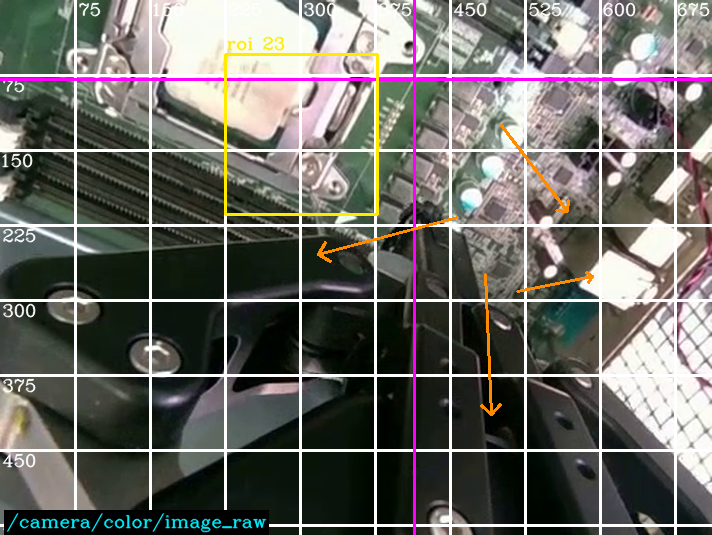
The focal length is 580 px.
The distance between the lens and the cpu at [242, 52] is 188 millimetres.
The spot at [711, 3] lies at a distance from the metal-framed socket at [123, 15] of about 189 millimetres.
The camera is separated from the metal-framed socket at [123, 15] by 186 millimetres.
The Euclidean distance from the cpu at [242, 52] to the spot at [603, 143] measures 125 millimetres.
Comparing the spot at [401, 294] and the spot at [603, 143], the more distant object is the spot at [603, 143].
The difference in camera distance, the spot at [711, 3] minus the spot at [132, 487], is 113 millimetres.
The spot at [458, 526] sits 64 millimetres from the camera.
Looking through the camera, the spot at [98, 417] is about 71 millimetres away.
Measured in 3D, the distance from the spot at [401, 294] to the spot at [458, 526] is 60 millimetres.
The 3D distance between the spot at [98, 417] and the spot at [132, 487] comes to 9 millimetres.
